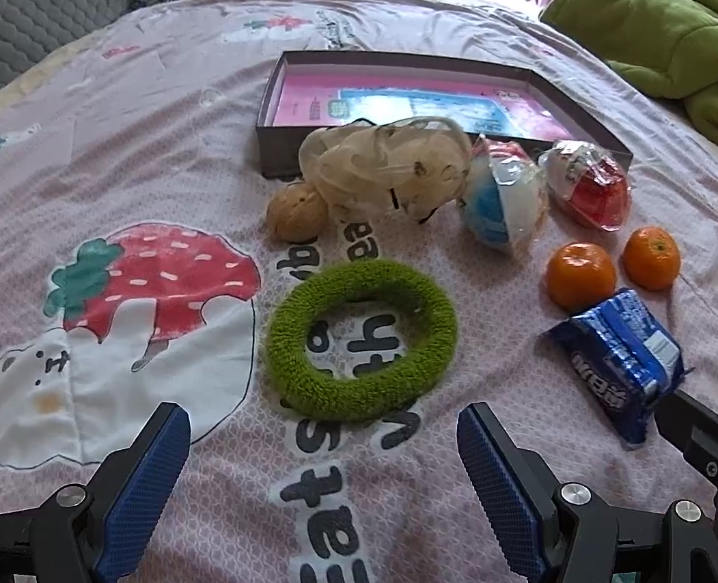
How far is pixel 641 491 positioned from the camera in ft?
0.42

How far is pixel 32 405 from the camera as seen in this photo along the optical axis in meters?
0.14

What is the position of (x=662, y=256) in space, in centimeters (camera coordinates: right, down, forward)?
(18.4, -2.2, 20.6)

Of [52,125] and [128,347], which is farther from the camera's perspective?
[52,125]

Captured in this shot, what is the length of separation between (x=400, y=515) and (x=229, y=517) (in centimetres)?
5.8

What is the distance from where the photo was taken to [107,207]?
23.7cm

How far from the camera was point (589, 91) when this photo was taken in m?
0.49

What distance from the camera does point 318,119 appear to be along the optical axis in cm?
33.6

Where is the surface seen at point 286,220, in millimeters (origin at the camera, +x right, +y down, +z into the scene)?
(-37, -36, 212)

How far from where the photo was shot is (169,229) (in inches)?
8.72

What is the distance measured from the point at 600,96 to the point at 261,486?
639 millimetres

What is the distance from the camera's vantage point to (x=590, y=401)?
0.17m

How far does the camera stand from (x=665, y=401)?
0.393 feet

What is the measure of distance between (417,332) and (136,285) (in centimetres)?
13.7

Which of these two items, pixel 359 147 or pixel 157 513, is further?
pixel 359 147

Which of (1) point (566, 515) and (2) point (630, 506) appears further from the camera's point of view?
(2) point (630, 506)

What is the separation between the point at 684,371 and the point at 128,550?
0.24 m

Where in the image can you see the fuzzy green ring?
(360, 338)
